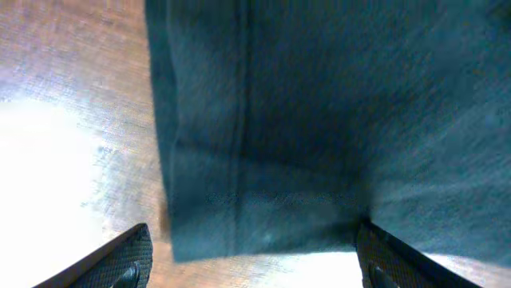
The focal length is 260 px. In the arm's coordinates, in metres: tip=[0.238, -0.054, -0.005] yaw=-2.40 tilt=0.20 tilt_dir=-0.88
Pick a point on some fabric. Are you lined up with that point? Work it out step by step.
Fabric: pixel (332, 100)
Going straight down, the gripper lands at: (253, 229)
Error right in the image ≈ 0.025 m
Error up in the image ≈ 0.050 m
Image right, in the arm's axes = (cos(yaw), sin(yaw)) = (cos(-2.40), sin(-2.40)) = (-0.737, -0.675)
Image up, in the arm's axes = (-sin(yaw), cos(yaw)) = (0.675, -0.737)
Move = error right · image right + error up · image up = 0.025 · (-0.737, -0.675) + 0.050 · (0.675, -0.737) = (0.015, -0.054) m
Goal = tip + move = (0.238, -0.054) + (0.015, -0.054) = (0.253, -0.108) m
Length of the move = √(0.015² + (-0.054)²) = 0.056 m
Lined up (within 0.02 m)? 0.056 ≥ 0.02, so no
